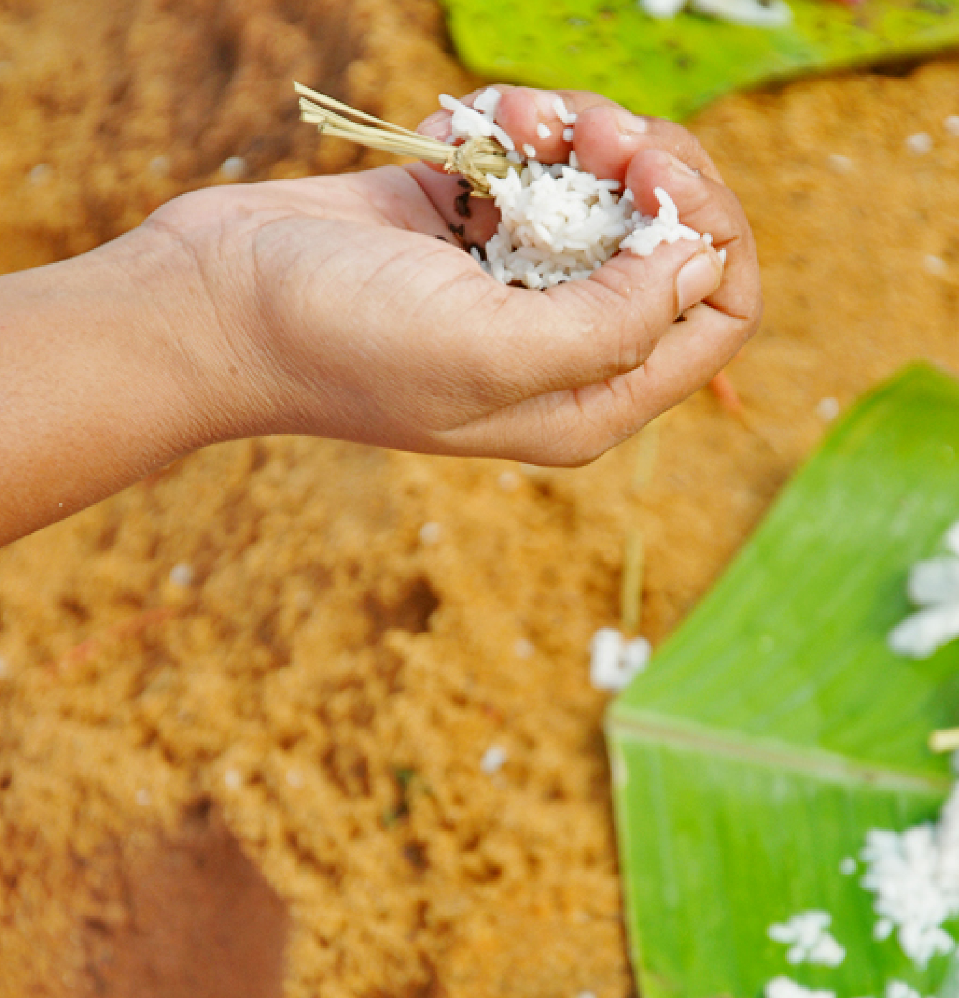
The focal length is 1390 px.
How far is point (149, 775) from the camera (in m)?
0.369
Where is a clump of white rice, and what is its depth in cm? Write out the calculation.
Pixel: (558, 208)
Opposite edges: (440, 103), (648, 254)
Apparent size = √((648 − 440)² + (254 − 103)²) = 257 px
Physical size ≈ 5.4 cm
Depth = focal length × physical size ÷ apparent size = 1390 × 5.4 ÷ 257 = 29.2 cm
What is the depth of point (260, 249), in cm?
29.5
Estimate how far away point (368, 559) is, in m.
0.378
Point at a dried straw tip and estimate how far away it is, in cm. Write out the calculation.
Pixel: (405, 140)
Opposite edges: (299, 105), (507, 172)
Apparent size = √((507 − 299)² + (172 − 105)²) = 219 px
Physical size ≈ 4.6 cm
Depth = focal length × physical size ÷ apparent size = 1390 × 4.6 ÷ 219 = 29.2 cm
